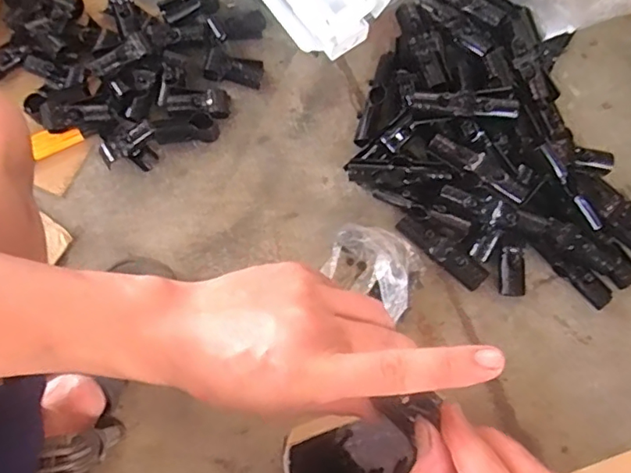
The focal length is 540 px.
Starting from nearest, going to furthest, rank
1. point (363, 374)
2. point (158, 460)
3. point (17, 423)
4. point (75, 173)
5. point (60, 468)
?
1. point (363, 374)
2. point (17, 423)
3. point (60, 468)
4. point (158, 460)
5. point (75, 173)

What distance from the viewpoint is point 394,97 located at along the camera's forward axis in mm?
758

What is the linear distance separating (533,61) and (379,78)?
213 mm

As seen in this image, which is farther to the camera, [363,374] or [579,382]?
[579,382]

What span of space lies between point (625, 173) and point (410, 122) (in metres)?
0.328

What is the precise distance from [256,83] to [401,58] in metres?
0.203

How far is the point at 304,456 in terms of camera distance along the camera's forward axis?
63.2 centimetres

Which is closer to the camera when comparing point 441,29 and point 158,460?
point 158,460

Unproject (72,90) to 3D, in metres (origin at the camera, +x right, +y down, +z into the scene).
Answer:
(-0.323, -0.194, 0.721)

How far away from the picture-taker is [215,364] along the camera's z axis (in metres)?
0.284

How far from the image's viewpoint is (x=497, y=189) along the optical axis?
66.9 centimetres

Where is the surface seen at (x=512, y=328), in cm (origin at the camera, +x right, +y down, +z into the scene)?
(25.2, 11.8, 69.3)

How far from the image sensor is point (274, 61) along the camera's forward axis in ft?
2.516

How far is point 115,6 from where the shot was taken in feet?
2.469

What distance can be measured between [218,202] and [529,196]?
0.399 m

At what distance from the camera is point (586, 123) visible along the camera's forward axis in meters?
0.784

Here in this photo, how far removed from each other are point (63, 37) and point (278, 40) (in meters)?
0.294

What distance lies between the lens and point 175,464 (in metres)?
0.652

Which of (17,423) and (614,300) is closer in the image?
(17,423)

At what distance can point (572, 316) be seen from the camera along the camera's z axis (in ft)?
2.322

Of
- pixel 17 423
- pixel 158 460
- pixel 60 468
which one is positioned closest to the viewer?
pixel 17 423

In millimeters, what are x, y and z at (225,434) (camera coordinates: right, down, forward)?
(-110, 241, 660)

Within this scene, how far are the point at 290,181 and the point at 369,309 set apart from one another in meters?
0.434
